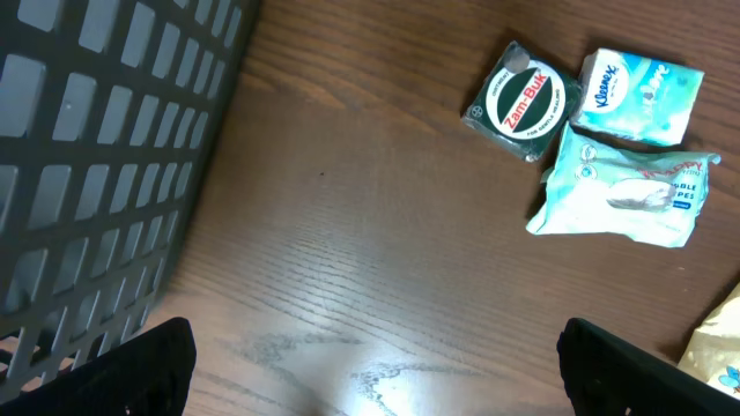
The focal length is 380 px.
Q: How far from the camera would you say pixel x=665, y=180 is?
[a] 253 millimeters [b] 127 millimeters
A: a
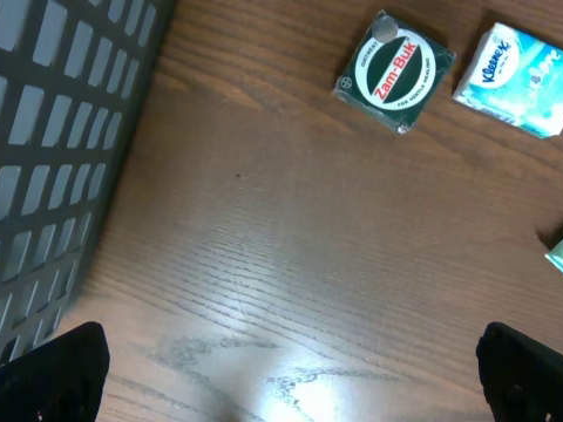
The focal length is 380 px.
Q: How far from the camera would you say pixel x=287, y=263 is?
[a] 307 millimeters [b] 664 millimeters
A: a
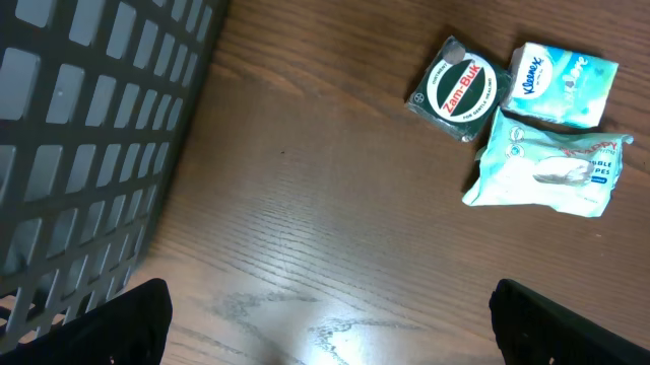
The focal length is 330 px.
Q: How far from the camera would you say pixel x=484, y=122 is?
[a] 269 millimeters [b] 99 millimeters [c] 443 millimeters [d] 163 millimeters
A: a
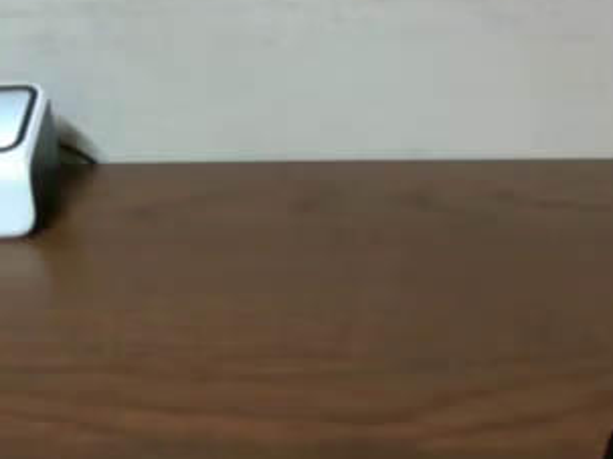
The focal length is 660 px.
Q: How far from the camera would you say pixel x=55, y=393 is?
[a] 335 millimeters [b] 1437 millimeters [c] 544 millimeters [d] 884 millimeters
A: a
